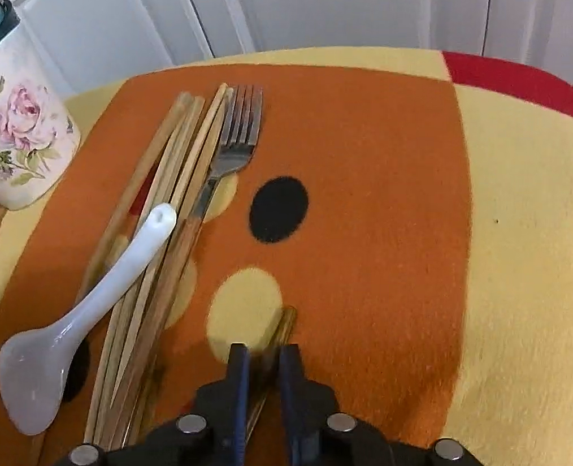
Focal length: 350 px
Measured in 3D, the distance from the gold fork at pixel (279, 336) to the spot at pixel (494, 306) is 8.8 cm.
Measured from the camera, the white ceramic soup spoon at pixel (84, 319) is 13.7 cm away.
Relative to the camera, the gold fork at pixel (279, 336) sits at a depth of 12.9 cm.
The distance from the camera to the silver fork at pixel (237, 138) is 19.1 cm.
The distance from the camera to the spot at pixel (72, 183) comes out to 20.9 cm.
The range from the camera to the spot at pixel (281, 168) is 17.6 cm.
